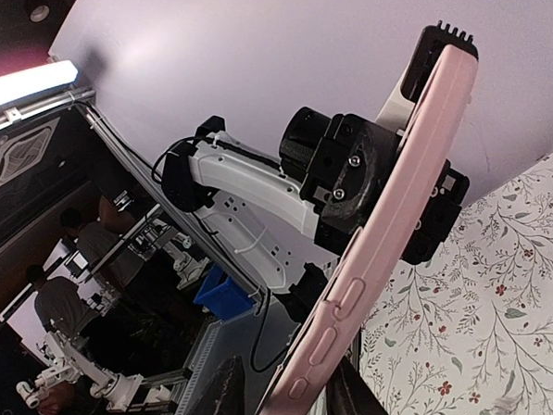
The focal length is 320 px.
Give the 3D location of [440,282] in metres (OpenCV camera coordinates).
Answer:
(0.274, 0.125, 0.471)

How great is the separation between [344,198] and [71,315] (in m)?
3.093

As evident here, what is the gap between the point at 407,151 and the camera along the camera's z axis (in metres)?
0.077

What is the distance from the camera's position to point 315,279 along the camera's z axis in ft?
1.701

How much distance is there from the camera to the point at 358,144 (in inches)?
6.81

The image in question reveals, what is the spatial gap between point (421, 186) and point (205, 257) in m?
1.439

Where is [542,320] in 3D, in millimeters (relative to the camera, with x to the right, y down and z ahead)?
(333, 142, 280)

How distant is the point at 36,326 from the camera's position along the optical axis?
2383 mm

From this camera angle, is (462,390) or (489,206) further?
(489,206)

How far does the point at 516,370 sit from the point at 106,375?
42.17 inches

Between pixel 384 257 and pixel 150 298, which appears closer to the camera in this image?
pixel 384 257

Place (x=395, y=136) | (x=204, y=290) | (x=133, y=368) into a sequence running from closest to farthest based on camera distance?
(x=395, y=136) → (x=204, y=290) → (x=133, y=368)

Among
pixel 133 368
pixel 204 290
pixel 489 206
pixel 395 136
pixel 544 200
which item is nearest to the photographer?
pixel 395 136

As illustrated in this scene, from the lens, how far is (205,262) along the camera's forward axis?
141.9 cm

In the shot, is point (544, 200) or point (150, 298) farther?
point (150, 298)

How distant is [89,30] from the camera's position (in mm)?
593

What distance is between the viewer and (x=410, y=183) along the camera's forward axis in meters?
0.077

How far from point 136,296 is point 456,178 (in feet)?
11.067

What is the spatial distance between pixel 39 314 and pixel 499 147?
3323mm

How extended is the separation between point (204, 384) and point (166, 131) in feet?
2.056

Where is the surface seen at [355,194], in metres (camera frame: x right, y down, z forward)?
(0.043, -0.007, 0.171)

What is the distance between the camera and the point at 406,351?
413mm

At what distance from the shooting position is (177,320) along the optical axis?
121.79 inches
